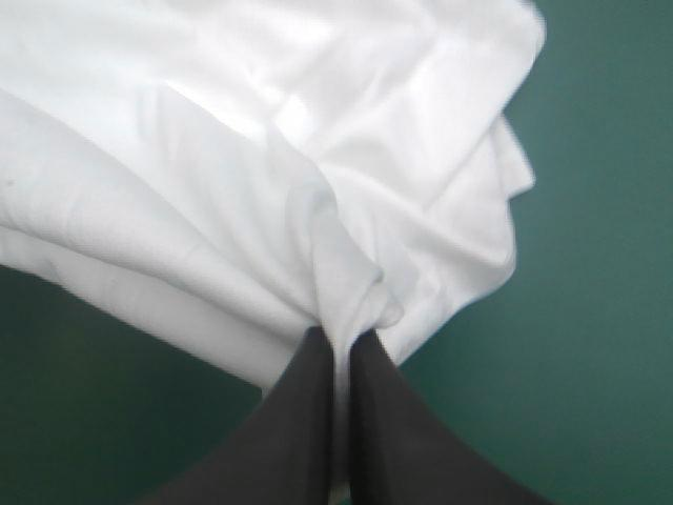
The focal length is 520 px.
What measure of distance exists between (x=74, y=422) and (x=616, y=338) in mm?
267

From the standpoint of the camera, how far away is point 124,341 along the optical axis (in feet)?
0.873

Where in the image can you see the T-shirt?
(253, 158)

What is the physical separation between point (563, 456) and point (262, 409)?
0.678ft

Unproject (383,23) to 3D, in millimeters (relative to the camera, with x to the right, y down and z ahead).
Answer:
(24, -101, 259)

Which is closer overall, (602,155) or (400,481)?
(400,481)

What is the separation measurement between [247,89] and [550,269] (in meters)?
0.168

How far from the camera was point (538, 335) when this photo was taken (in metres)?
0.243

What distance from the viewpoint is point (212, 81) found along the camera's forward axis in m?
0.254

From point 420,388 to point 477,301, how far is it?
0.050 meters

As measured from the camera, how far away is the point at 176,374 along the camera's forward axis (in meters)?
0.262

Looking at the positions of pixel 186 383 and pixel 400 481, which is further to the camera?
pixel 186 383

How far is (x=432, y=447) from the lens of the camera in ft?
0.238

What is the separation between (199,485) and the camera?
62mm

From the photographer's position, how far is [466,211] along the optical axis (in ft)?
0.794

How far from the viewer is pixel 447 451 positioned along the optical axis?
0.072 m

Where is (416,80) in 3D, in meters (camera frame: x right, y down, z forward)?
(0.040, -0.072, 0.253)

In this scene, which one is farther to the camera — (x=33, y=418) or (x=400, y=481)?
(x=33, y=418)
